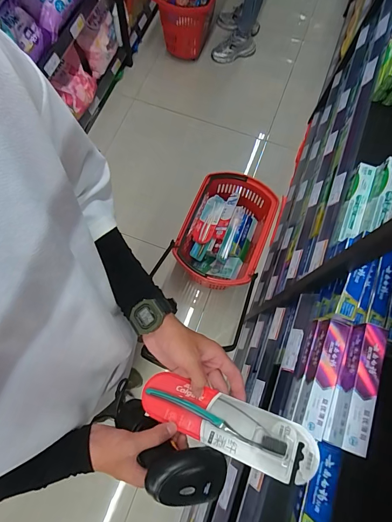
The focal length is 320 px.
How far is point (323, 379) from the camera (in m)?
0.599
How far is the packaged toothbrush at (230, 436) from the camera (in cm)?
39.8
